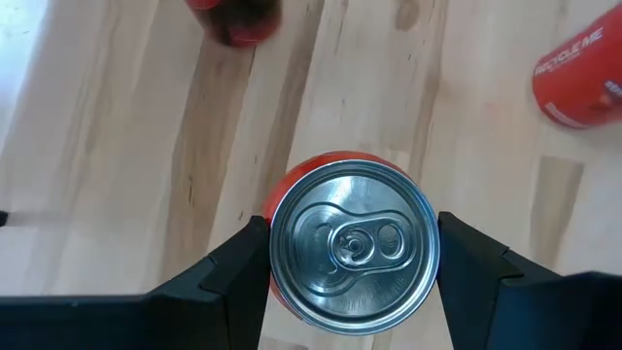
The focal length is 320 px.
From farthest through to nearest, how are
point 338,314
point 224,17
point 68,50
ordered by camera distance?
1. point 68,50
2. point 224,17
3. point 338,314

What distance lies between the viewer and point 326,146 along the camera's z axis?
238mm

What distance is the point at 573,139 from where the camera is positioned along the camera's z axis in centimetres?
22.8

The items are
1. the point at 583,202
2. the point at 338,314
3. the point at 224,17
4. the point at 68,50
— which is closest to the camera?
the point at 338,314

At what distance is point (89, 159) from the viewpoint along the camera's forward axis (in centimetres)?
24.4

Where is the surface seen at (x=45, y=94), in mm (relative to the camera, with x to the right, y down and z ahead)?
(-215, -67, 250)

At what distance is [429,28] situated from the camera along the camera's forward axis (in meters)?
0.242

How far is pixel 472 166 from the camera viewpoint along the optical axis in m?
0.230

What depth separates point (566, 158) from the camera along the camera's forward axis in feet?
0.746

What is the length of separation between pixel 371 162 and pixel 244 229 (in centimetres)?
4.3

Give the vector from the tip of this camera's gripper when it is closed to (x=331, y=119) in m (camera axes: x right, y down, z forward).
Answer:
(0.004, -0.063, 0.130)

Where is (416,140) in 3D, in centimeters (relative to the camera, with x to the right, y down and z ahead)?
(7.7, -2.8, 23.4)

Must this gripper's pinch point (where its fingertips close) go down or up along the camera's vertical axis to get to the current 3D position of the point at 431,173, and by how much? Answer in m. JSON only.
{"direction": "up", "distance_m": 0.022}

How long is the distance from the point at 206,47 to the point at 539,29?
25.8 cm

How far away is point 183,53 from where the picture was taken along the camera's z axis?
249mm

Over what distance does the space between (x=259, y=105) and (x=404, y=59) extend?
11.6 cm

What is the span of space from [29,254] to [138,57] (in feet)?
0.569

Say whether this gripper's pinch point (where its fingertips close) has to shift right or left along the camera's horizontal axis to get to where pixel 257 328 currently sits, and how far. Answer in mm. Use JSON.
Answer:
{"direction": "left", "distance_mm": 23}

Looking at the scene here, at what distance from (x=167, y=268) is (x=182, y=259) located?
0.043 ft

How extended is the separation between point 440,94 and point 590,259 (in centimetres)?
15.7

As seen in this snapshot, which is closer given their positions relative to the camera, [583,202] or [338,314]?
[338,314]

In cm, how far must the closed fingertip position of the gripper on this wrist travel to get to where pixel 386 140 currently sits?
14.2

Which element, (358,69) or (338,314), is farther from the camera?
(358,69)

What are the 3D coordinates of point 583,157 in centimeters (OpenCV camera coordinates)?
(19.7, -1.4, 22.7)

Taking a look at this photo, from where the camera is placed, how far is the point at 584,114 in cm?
19.8

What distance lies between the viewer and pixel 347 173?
97mm

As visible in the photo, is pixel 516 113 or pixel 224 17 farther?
pixel 516 113
